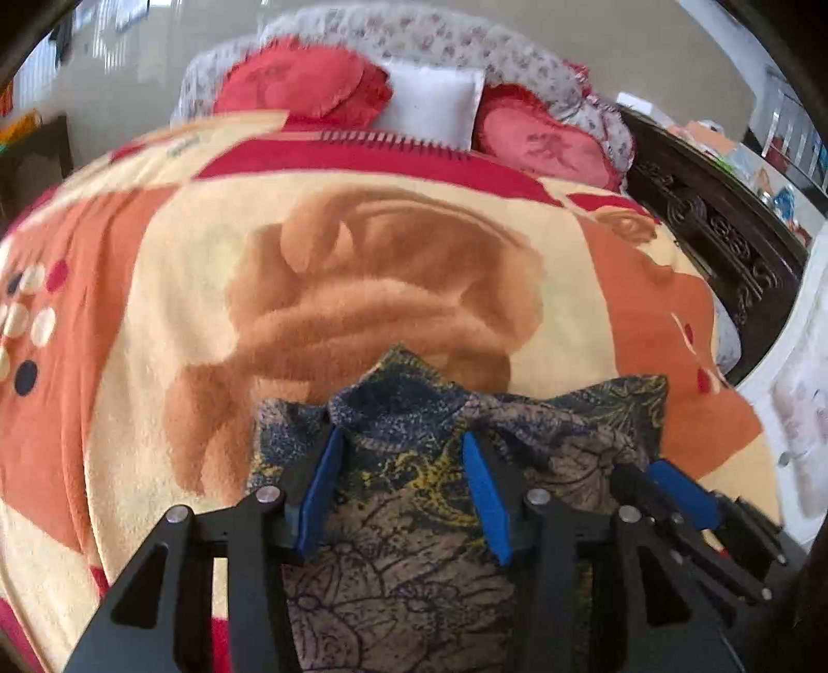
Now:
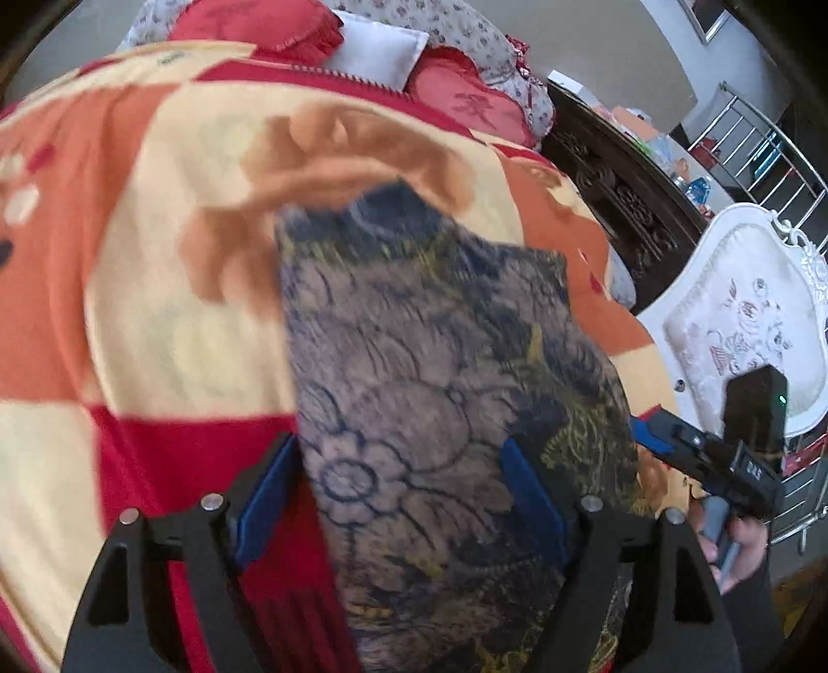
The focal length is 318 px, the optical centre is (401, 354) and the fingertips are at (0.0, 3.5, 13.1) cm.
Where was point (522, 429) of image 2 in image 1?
out of view
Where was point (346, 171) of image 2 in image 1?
[353, 303]
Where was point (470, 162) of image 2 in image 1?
[537, 247]
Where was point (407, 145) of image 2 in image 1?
[442, 247]
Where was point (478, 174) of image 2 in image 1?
[549, 264]
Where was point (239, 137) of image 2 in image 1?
[224, 261]
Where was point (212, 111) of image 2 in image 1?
[201, 224]
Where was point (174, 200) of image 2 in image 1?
[160, 351]
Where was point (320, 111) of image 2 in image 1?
[321, 211]
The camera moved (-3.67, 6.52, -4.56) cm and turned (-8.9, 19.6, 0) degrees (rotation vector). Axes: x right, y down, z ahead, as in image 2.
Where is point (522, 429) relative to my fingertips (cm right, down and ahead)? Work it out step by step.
In image 1: out of view, so can't triangulate
Depth by eye ≈ 12.2 cm
Right of the camera ≈ 5.0 cm
Down from the camera ≈ 3.1 cm
From the fingertips = (right, down, depth) - fingertips = (5.0, 3.1, 12.2) - (0.0, 3.5, 13.1) = (5.0, -0.4, -0.9) cm
Between the fingers? maybe
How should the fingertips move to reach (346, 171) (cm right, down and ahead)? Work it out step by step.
In image 1: (353, 303)
Lens distortion: large, but it mostly cancels out here
Without the rotation = (353, 303) rotated by (8.9, -19.6, 0) degrees = (226, 240)
Shift in x = 226 - 346 = -120 px
Pixels from centre = 226 - 401 = -175 px
Depth = (focal length × move right - pixels from centre × move ahead) / shift = (318 × (-3.67) - (-175) × (-4.56)) / (-120) = (-1167.06 - 798) / (-120) = -1965.06 / (-120) = 16.4 cm
Right of the camera ≈ -3.3 cm
Down from the camera ≈ -10.8 cm
From the fingertips = (right, down, depth) - fingertips = (-3.3, -10.8, 16.4) - (0.0, 3.5, 13.1) = (-3.3, -14.3, 3.3) cm
Between the fingers? no
